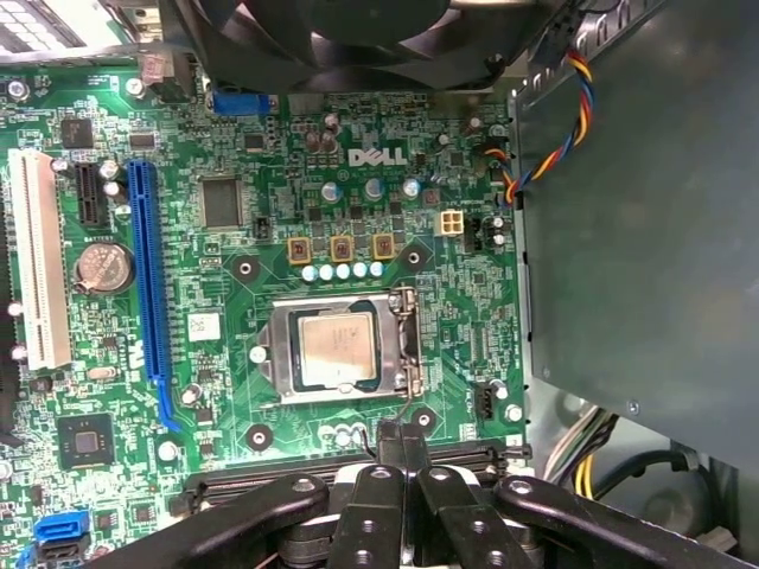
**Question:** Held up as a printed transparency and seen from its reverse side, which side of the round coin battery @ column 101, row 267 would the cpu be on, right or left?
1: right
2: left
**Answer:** 2

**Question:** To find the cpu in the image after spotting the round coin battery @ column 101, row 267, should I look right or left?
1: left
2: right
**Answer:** 2

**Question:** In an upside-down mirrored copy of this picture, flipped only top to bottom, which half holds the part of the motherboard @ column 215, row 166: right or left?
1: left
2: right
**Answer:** 1

